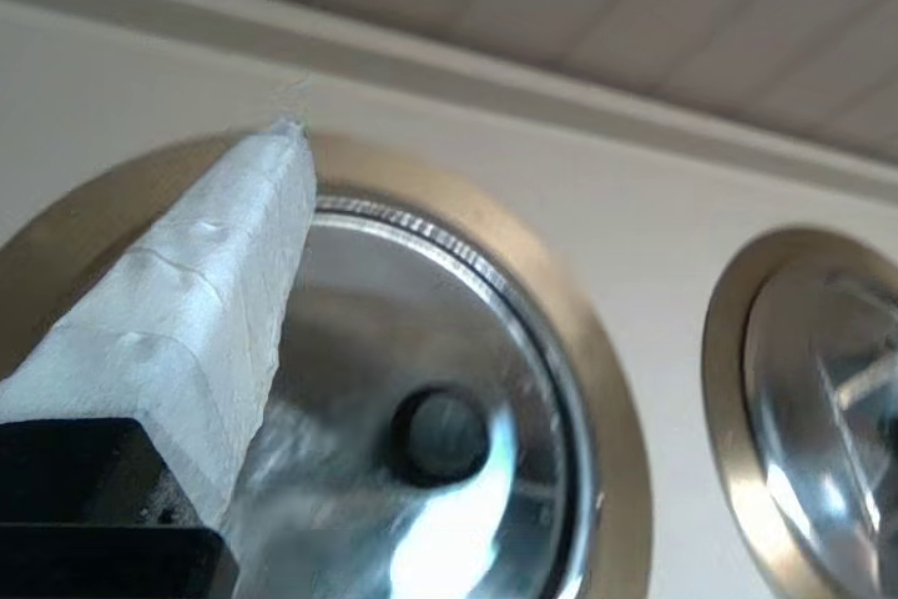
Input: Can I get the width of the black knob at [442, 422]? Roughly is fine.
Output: 40 mm
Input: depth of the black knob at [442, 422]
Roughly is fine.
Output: 329 mm
